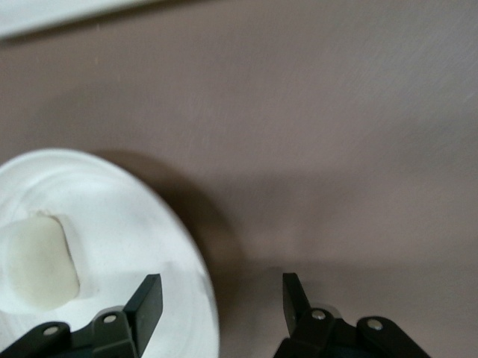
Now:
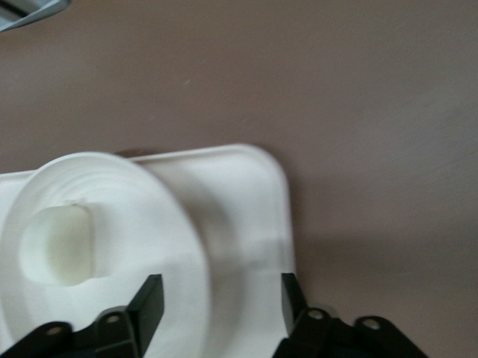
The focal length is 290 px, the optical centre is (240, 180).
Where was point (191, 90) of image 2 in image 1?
out of view
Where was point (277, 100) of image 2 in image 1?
out of view
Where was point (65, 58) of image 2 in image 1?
out of view
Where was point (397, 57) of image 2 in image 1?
out of view
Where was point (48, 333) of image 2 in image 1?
on the gripper
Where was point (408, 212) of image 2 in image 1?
out of view
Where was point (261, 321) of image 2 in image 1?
out of view
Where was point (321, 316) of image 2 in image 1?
on the gripper
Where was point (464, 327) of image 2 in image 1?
out of view
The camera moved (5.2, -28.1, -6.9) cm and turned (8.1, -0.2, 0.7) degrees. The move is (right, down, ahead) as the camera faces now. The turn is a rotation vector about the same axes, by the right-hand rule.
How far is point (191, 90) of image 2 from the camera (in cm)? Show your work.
Same point in image 1: out of view, so can't triangulate
Depth by eye ~ 22.2 cm
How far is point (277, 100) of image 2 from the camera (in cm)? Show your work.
Same point in image 1: out of view, so can't triangulate
Depth by eye ~ 20.3 cm
